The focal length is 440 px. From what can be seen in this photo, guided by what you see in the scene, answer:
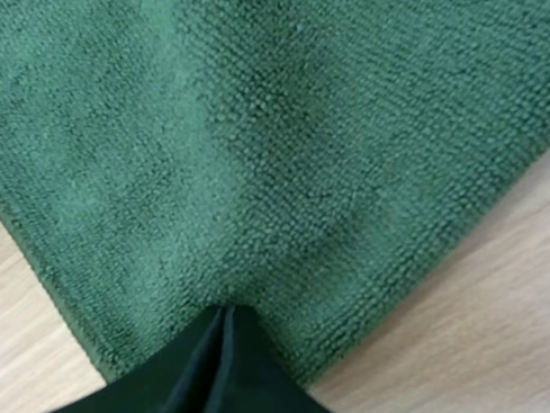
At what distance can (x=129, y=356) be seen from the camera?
0.404ft

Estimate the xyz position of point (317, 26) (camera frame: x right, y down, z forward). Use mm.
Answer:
(11, -45, 109)

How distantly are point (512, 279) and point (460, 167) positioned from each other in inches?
1.17

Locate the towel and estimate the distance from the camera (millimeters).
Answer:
[252,101], 110 millimeters

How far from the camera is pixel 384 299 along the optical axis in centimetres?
10.3

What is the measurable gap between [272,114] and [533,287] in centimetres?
7.4

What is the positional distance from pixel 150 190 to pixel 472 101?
0.283 feet

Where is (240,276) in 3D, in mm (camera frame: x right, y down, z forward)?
(-9, 18, 111)

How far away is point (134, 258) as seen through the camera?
0.409 ft

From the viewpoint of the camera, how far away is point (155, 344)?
0.120 m

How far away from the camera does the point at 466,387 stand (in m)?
0.104

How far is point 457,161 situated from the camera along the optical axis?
97 millimetres

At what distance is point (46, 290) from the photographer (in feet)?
0.437

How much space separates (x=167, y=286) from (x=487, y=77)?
9.5 centimetres

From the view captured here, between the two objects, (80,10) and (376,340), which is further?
(80,10)

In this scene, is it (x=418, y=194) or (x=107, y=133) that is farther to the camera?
(x=107, y=133)

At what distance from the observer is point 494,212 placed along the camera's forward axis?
100mm
